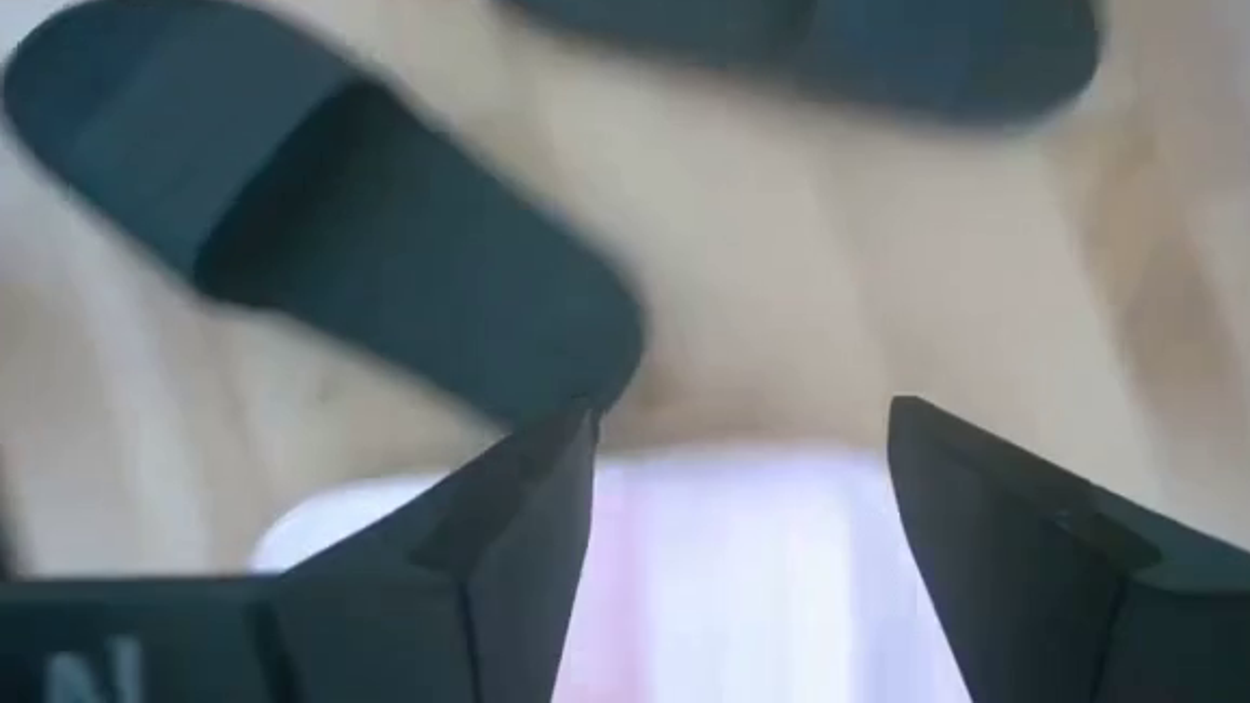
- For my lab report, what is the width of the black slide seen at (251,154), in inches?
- 3.7 in
